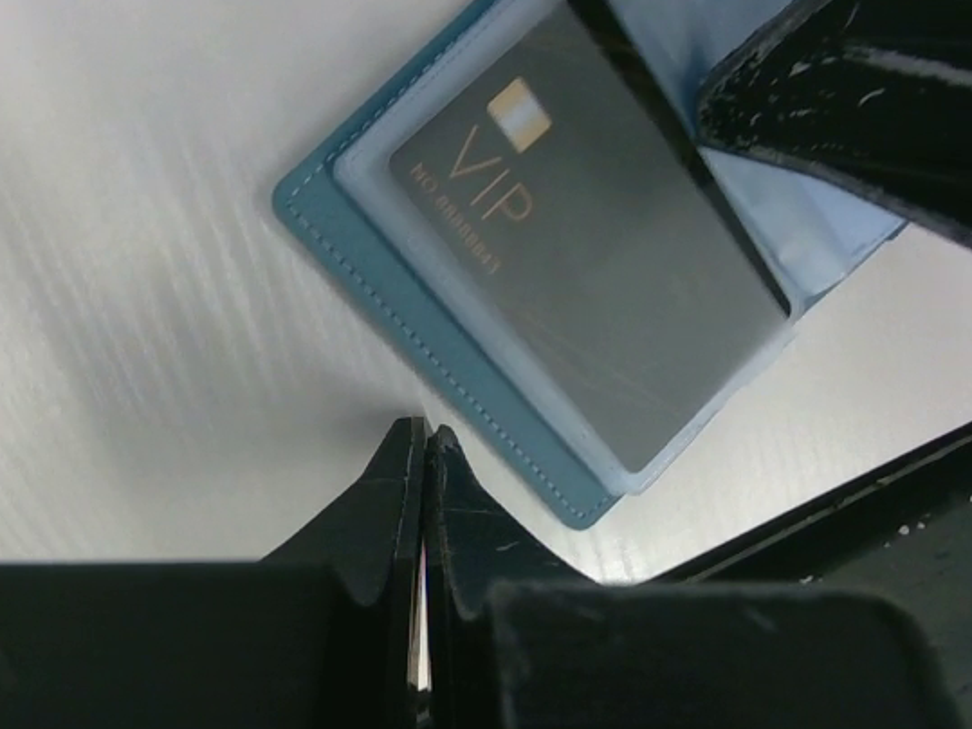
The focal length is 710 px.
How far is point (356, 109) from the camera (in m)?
0.133
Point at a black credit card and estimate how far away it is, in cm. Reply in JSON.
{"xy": [561, 179], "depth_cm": 13.5}
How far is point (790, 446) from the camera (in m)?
0.179
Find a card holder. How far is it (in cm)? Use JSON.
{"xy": [341, 203], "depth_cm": 13.0}
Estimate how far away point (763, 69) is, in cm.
12.3
